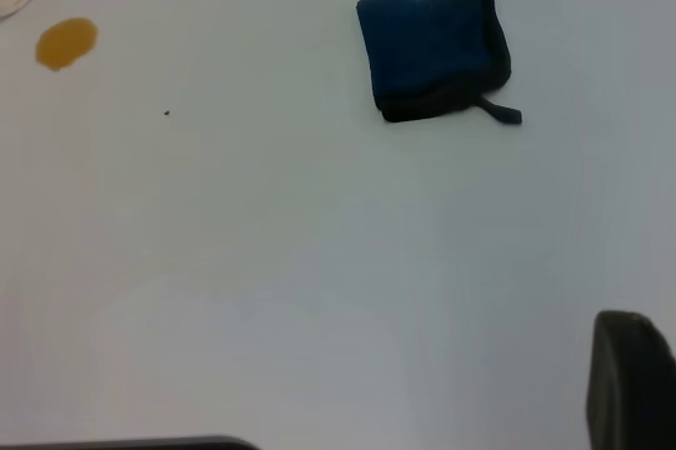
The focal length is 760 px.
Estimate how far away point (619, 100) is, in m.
0.564
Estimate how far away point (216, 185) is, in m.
0.547
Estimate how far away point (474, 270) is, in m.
0.502
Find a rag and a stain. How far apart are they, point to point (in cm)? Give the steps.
Rag: at (431, 50), depth ~ 58.5 cm
Stain: at (65, 43), depth ~ 62.5 cm
Difference across the image ~ 29.7 cm
Depth difference = 62.5 - 58.5 = 4.0 cm
Straight-line distance = sqrt(difference across the image**2 + depth difference**2) = sqrt(29.7**2 + 4.0**2) = 30.0 cm
